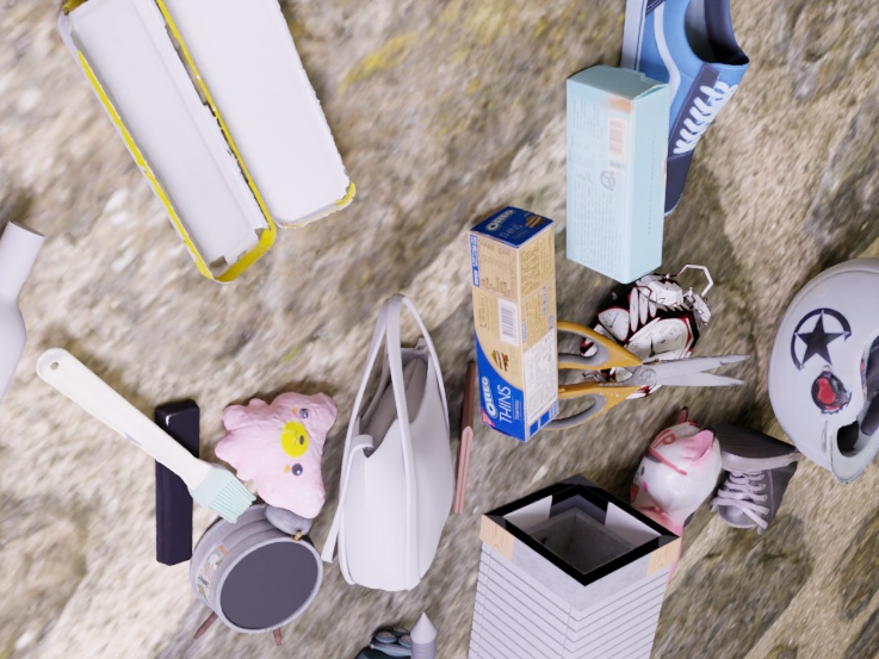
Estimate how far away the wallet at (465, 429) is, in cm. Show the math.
Edges: (474, 361), (459, 514)
Actual size across the line of sight ~ 13.3 cm
Apparent size = sqrt((474 - 459)**2 + (514 - 361)**2) = 154 px
Focal length ~ 1090 px
Depth = focal length * actual size / apparent size = 1090 * 13.3 / 154 = 94.1 cm
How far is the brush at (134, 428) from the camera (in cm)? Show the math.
Edges: (38, 357), (246, 510)
Actual size across the line of sight ~ 18.0 cm
Apparent size = sqrt((246 - 38)**2 + (510 - 357)**2) = 258 px
Depth = focal length * actual size / apparent size = 1090 * 18.0 / 258 = 76.0 cm
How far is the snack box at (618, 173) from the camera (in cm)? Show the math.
Edges: (620, 68), (617, 282)
Actual size across the line of sight ~ 18.5 cm
Apparent size = sqrt((620 - 617)**2 + (282 - 68)**2) = 214 px
Depth = focal length * actual size / apparent size = 1090 * 18.5 / 214 = 94.2 cm
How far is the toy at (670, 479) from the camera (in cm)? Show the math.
Edges: (707, 429), (648, 517)
Actual size across the line of sight ~ 11.9 cm
Apparent size = sqrt((707 - 648)**2 + (517 - 429)**2) = 106 px
Depth = focal length * actual size / apparent size = 1090 * 11.9 / 106 = 122.4 cm
